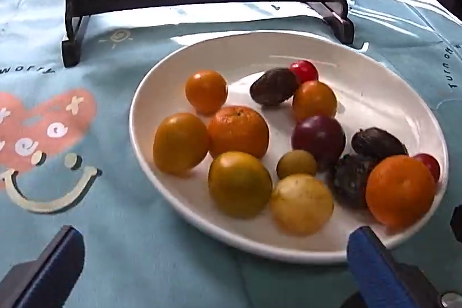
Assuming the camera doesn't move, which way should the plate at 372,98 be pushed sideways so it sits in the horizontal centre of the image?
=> left
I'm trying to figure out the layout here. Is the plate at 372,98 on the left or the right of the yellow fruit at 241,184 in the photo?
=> right
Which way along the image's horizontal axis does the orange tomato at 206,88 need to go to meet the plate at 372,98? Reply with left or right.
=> right
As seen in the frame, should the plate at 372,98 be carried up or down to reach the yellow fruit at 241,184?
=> down
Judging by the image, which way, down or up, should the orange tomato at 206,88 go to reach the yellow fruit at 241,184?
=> down
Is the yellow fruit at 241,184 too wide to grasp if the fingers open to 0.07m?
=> nope
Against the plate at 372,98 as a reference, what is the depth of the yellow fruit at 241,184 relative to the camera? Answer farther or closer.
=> closer
